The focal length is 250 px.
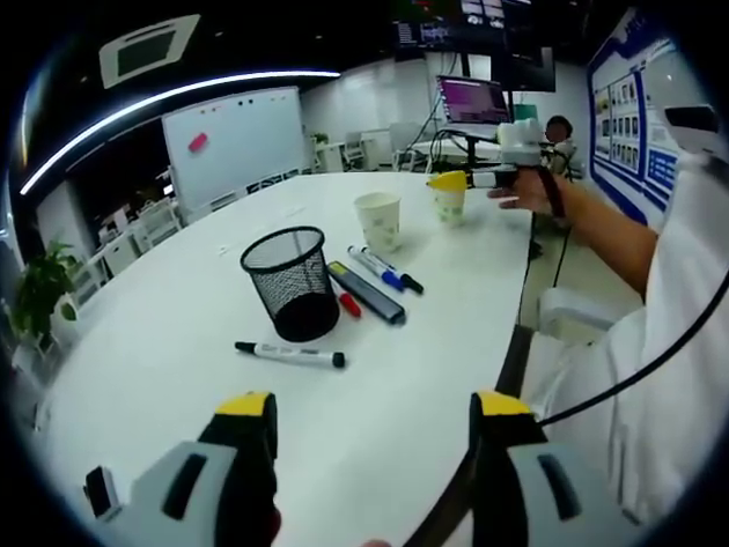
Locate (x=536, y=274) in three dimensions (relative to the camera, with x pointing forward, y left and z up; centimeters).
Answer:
(139.1, -119.0, -0.2)

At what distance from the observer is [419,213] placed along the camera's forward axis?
0.514 meters

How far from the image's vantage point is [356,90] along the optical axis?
4.073 meters

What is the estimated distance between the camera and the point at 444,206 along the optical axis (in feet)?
1.323

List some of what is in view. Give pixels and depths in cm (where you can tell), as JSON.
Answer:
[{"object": "black mesh pen holder", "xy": [289, 281]}, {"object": "white worktop", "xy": [168, 345], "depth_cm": 27.1}]

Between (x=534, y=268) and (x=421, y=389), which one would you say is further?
(x=534, y=268)

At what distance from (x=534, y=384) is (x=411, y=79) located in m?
4.970

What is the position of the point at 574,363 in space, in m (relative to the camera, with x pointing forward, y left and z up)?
(0.212, -0.272, -0.116)

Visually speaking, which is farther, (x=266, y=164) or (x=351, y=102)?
(x=351, y=102)

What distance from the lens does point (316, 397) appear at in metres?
0.194

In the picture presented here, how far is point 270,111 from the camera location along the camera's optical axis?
116.9cm

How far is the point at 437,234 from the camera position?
1.368 feet

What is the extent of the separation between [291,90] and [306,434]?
1.731 meters

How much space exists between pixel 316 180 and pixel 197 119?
0.802 meters

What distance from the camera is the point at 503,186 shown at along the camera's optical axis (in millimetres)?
308

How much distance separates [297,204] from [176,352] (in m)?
0.578

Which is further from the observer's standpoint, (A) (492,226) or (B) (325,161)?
(B) (325,161)

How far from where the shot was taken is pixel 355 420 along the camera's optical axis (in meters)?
0.171
